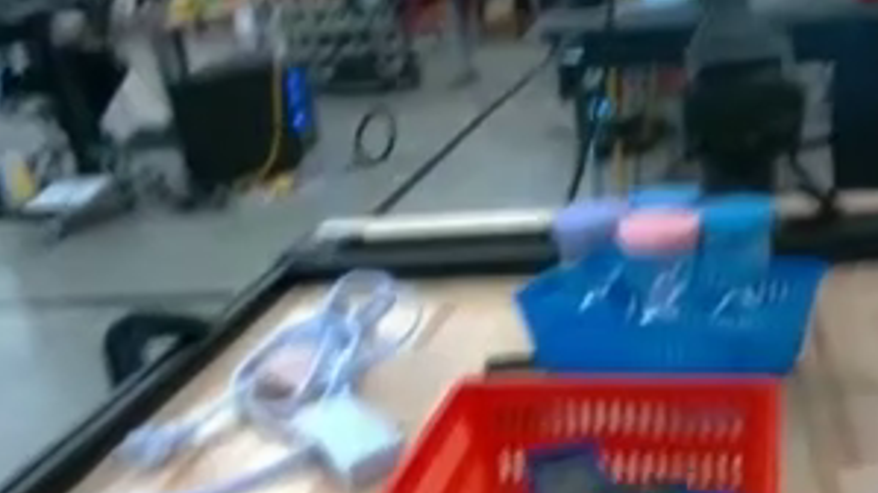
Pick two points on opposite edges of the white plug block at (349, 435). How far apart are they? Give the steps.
Actual size ≈ 4.0 cm
Edge pixels: (323, 463), (374, 411)
Size in the image = √((374 - 323)² + (463 - 411)²) = 73 px
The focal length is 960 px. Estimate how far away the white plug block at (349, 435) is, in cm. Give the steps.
Distance = focal length × actual size / size in the image = 960 × 4.0 / 73 = 52.6 cm
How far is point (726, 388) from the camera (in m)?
0.430
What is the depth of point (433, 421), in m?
0.429
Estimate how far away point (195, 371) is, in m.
0.638
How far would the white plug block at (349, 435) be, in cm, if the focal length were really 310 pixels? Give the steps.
Distance = focal length × actual size / size in the image = 310 × 4.0 / 73 = 17.0 cm
